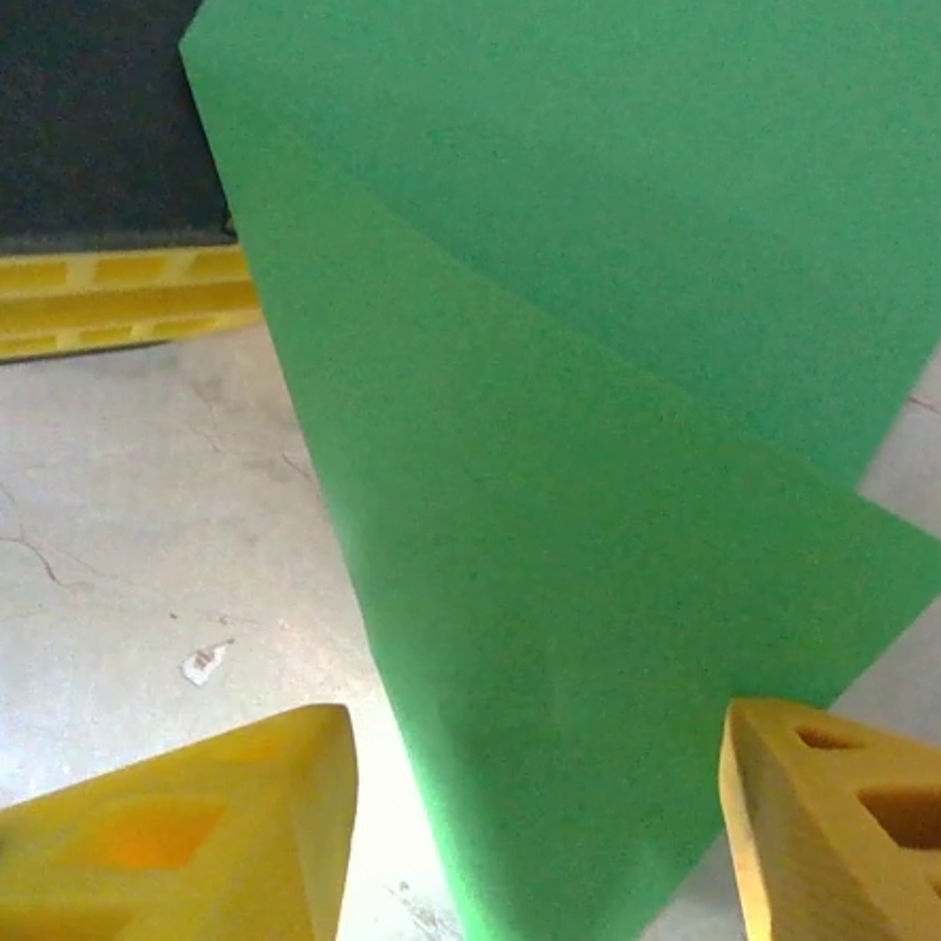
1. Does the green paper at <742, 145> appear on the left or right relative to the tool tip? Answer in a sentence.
To bring the tool in line with the green paper at <742, 145>, nudge it right.
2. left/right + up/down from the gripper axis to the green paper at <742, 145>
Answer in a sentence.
In the gripper frame, pointing the fingers straight at the green paper at <742, 145> calls for a shift of 1.2 in right and 2.2 in up.
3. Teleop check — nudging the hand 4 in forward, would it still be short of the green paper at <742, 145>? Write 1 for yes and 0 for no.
0
